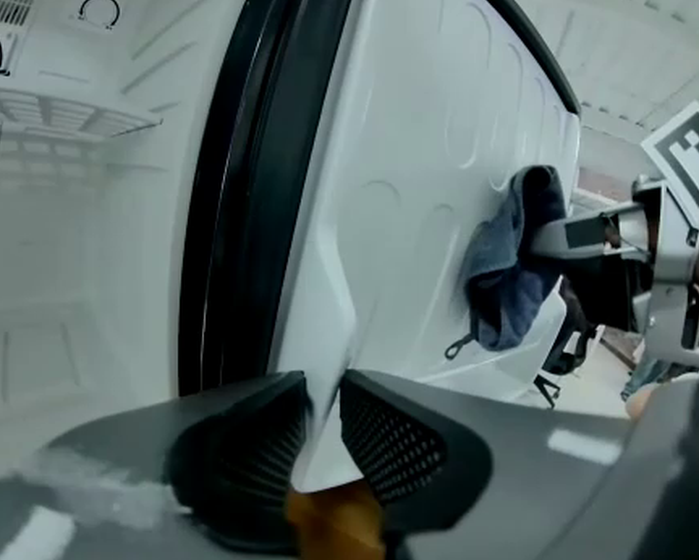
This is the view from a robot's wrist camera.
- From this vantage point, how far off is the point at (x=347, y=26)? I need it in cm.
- Around 8.5 cm.
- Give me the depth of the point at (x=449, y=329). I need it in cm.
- I'd say 22.8 cm.
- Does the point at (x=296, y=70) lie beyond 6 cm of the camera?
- Yes
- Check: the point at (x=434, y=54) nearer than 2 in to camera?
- No
